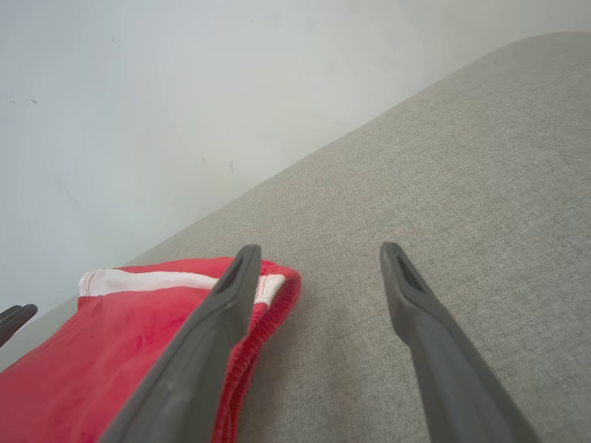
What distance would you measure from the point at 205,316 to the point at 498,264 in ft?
0.436

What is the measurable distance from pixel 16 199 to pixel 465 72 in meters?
0.778

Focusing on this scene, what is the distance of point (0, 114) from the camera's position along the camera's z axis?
1.766 feet

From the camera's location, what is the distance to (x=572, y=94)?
0.200 m

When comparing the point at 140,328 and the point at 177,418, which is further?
the point at 140,328

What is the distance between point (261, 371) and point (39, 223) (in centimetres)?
66.9

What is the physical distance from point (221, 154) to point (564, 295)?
21.40 inches

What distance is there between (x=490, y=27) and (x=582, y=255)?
1.733 feet

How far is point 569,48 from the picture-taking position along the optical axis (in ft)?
0.873

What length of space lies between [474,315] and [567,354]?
3.6 centimetres

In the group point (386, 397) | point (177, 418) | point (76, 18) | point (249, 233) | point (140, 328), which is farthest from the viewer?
point (76, 18)

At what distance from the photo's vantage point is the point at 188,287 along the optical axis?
260mm

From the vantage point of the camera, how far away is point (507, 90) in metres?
0.250

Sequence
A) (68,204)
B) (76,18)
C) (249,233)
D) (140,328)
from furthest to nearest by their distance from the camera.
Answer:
(68,204), (76,18), (249,233), (140,328)

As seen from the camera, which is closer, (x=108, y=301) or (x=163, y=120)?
(x=108, y=301)

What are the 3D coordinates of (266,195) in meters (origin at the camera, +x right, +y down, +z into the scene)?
(-0.032, -0.030, 0.355)

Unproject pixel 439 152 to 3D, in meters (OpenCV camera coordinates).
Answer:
(0.112, -0.054, 0.226)

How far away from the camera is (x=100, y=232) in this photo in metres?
0.637

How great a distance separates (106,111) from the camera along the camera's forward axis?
53.7cm

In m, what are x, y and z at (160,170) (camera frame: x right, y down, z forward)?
(-0.241, -0.091, 0.583)

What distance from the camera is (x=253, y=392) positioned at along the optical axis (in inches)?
6.13

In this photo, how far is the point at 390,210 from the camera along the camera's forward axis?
20.3cm

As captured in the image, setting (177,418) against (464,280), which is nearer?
(177,418)
